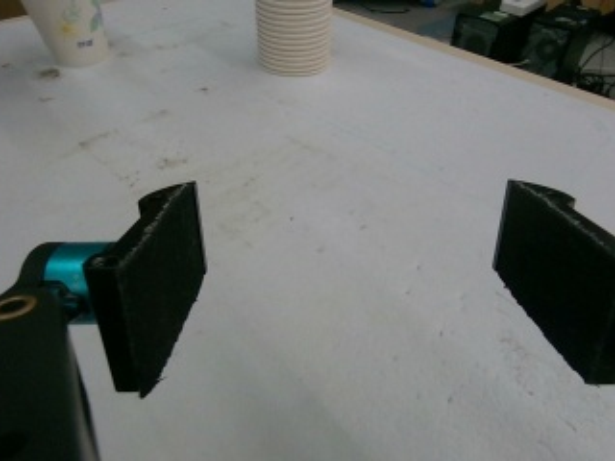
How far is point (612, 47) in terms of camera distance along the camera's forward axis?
214.4 centimetres

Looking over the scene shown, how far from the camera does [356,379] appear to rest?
7.34 inches

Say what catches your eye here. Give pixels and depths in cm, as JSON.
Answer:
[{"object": "single cup", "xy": [68, 29], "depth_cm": 39.1}]

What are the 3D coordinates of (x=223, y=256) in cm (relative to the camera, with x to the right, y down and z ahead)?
(-4.7, 1.5, 23.8)

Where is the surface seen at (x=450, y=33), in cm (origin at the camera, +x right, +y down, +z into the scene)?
(83.1, -114.5, 239.5)

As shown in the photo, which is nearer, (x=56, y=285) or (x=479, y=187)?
(x=56, y=285)

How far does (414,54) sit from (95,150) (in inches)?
13.08

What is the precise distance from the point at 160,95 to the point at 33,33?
0.23 metres

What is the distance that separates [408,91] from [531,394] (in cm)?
28.8

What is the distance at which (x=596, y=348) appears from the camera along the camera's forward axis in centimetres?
7.4

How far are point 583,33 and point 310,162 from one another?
5.608 feet

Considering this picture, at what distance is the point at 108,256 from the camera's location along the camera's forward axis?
2.93 inches

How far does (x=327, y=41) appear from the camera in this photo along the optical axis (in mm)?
405

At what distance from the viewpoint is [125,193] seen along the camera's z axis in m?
0.28

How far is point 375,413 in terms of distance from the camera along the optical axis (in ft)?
0.58

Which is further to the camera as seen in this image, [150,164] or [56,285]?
[150,164]

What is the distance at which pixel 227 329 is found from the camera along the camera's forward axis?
0.670 ft

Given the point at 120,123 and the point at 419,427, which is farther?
the point at 120,123
